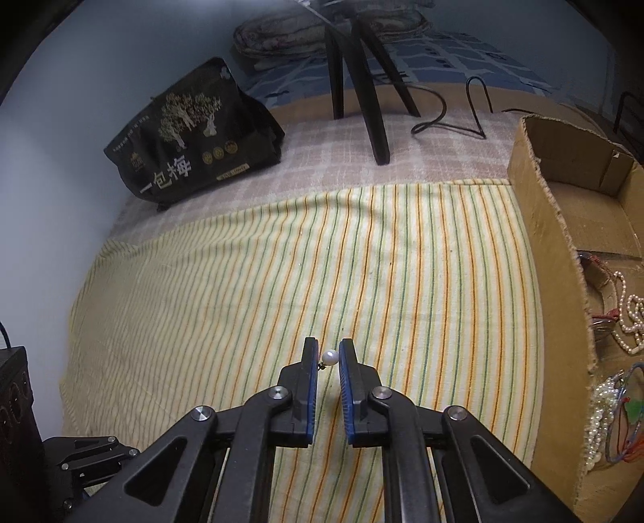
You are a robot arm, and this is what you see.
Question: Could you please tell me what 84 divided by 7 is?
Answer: 84 divided by 7 is 12.

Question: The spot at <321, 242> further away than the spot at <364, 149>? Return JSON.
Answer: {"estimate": false}

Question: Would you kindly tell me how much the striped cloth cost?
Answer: Sorry, the photo can't tell me its price.

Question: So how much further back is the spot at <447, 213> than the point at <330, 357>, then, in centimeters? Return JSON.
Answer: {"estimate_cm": 4.1}

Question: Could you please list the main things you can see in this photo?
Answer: Gripper, striped cloth, printed bag, cardboard box, beaded strands, black stand legs, cable.

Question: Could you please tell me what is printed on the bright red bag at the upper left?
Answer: The bag is actually black; it shows trees and some writing.

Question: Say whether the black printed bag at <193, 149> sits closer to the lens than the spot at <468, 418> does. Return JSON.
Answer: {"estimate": false}

